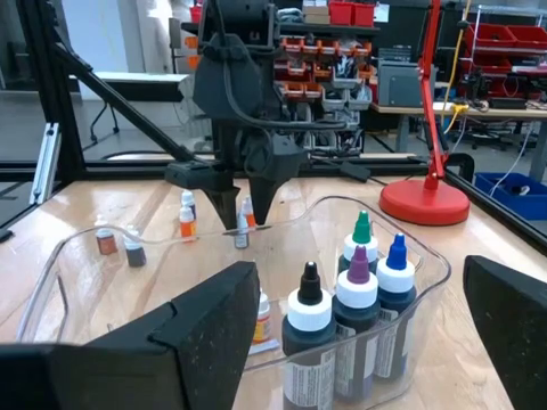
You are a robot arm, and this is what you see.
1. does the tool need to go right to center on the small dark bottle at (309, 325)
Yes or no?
no
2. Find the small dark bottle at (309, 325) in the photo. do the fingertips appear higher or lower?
higher
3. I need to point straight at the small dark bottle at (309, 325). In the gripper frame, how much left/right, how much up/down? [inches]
0.9 inches to the left and 3.5 inches down
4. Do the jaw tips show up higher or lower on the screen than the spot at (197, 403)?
higher
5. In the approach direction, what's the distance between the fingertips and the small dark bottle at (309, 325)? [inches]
around 3.5 inches
